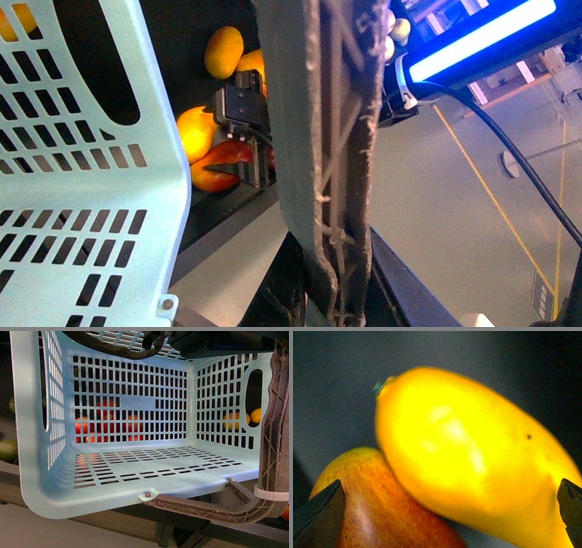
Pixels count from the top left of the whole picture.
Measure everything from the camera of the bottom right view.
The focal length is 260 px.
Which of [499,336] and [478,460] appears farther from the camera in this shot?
[499,336]

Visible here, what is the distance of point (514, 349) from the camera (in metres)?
0.16

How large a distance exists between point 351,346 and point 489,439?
0.338 feet

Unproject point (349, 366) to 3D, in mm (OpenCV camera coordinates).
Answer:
(-51, -42, 146)

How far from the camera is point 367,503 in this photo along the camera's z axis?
0.10 metres

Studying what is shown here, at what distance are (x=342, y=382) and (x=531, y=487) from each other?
0.369 ft

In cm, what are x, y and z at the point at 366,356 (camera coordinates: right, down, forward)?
(-4.1, -4.9, 14.8)

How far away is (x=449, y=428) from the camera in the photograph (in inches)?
3.65

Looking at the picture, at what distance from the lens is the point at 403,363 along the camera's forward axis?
0.15 metres

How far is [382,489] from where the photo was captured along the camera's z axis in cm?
10.1

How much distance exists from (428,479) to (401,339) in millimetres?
95

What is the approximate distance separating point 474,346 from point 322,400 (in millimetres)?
95

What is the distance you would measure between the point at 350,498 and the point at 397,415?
0.120 feet

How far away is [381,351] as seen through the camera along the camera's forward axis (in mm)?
149

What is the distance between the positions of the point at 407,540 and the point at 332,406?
8.7 centimetres

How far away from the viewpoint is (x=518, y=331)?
163 millimetres

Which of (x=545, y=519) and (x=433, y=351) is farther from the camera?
(x=433, y=351)

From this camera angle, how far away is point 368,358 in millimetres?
148

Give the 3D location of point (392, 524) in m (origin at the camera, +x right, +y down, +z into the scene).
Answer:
(-0.017, 0.032, 0.097)

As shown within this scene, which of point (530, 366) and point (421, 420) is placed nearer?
point (421, 420)

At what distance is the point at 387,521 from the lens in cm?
9.7
